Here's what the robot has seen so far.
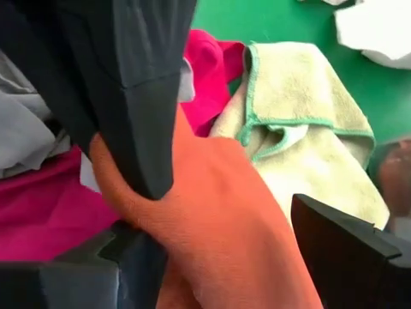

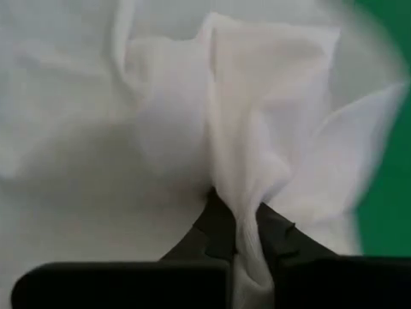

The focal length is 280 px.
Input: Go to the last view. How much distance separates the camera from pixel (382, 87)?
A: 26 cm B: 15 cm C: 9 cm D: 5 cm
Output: B
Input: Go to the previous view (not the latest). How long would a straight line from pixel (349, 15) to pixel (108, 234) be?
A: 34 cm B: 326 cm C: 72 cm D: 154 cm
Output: A
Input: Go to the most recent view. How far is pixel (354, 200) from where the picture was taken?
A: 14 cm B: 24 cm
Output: A
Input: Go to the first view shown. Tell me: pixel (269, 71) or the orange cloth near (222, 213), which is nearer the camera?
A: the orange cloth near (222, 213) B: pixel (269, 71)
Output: A
